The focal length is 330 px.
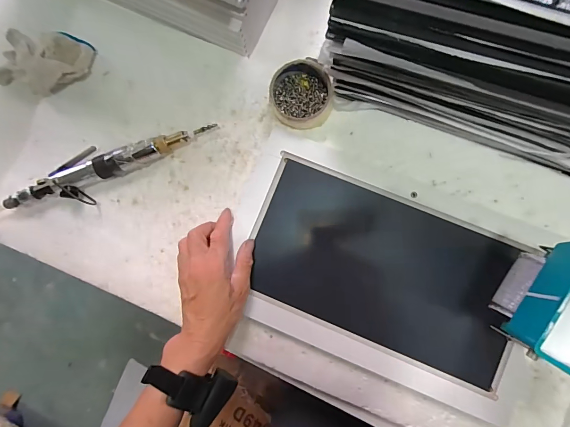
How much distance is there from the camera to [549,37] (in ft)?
0.842

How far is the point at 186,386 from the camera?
1.225ft

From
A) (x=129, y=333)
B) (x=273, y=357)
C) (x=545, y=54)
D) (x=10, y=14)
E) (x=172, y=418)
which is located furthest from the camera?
(x=129, y=333)

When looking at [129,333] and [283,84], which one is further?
[129,333]

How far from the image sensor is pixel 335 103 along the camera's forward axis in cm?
47.5

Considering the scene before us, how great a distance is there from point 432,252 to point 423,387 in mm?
178

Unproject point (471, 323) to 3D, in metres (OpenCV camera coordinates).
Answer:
(0.234, 0.138, 0.408)

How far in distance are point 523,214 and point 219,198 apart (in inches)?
16.40

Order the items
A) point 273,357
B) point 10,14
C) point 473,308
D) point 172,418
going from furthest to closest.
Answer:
point 10,14 > point 273,357 > point 473,308 > point 172,418

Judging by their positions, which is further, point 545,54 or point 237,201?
point 237,201

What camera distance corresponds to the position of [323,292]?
458mm

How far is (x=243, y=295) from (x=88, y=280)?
0.244m

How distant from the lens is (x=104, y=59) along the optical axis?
512 mm

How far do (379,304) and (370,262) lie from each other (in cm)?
5.7

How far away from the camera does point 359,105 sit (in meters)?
0.467

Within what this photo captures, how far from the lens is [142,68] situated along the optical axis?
1.689ft

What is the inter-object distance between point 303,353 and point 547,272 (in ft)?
0.989

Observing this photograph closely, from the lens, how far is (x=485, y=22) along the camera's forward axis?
26.6 cm

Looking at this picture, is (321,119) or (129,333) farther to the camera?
(129,333)

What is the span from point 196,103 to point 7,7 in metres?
0.335

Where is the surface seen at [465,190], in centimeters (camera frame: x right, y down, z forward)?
(24.7, -3.1, 44.4)

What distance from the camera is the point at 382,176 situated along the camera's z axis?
45.3 cm

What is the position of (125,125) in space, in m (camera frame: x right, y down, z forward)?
(-0.234, -0.130, 0.498)
